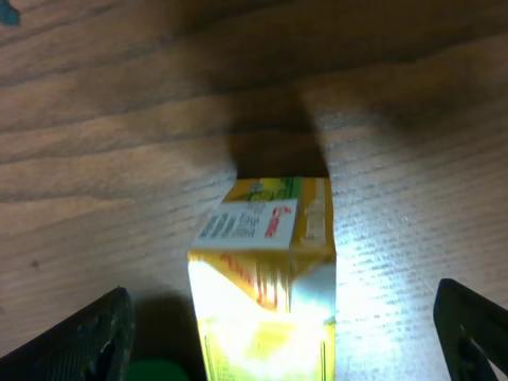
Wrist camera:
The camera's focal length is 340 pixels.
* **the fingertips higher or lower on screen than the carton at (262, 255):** lower
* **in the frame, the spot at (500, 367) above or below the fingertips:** below
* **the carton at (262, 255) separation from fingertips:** 2.1 cm
